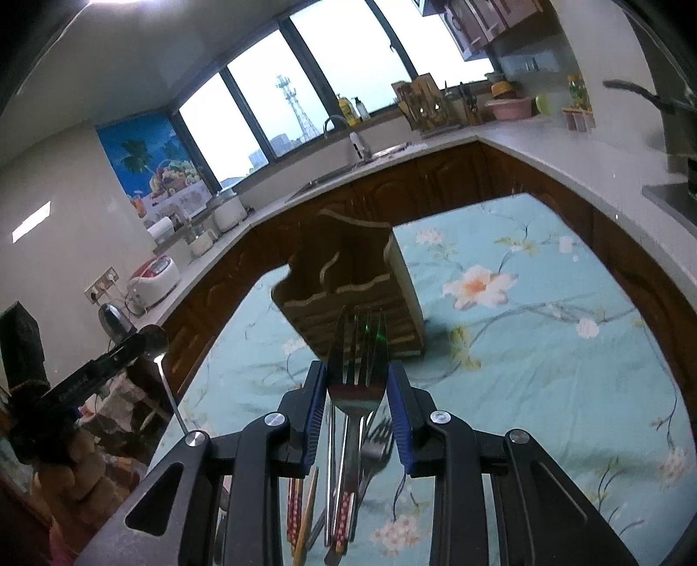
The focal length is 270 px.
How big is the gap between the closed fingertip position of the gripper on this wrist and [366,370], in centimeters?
1.0

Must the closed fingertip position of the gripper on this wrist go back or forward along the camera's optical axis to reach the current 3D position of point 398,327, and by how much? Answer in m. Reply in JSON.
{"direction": "forward", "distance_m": 0.171}

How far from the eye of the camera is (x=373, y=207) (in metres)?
1.391

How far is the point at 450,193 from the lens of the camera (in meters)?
1.257

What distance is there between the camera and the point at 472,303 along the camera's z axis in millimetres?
342

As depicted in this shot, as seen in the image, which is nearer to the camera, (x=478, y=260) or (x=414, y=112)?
(x=478, y=260)

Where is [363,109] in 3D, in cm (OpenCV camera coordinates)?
(7.0, -131.6, 152.2)

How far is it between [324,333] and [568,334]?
0.295 m

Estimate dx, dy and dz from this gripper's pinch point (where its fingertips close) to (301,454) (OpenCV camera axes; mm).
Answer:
(-16, 7, -63)

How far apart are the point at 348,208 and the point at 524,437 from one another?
1.462 m

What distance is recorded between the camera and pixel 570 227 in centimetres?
34.7

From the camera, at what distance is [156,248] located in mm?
1441

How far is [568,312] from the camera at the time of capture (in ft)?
0.812

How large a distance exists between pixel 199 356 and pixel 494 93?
2235 mm

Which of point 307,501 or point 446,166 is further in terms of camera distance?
point 446,166

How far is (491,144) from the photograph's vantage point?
0.860 m

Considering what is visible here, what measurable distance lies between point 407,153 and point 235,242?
3.499ft

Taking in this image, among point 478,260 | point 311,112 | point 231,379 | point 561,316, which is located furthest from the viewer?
point 311,112

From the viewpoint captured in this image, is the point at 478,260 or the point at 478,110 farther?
the point at 478,110

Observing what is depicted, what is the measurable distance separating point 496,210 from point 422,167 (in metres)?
0.857

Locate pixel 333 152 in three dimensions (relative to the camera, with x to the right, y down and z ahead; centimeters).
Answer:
(-14.7, -106.0, 173.7)

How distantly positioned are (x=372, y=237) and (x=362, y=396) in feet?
0.720

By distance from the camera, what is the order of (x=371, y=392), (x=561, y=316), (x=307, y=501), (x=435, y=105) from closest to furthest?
(x=371, y=392), (x=307, y=501), (x=561, y=316), (x=435, y=105)

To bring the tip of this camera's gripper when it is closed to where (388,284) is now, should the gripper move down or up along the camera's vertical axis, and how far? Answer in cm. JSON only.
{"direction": "up", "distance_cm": 5.1}

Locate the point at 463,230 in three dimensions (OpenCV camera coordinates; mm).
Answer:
(218, -138, 493)

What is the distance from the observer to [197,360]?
1071mm

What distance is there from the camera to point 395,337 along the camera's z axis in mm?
310
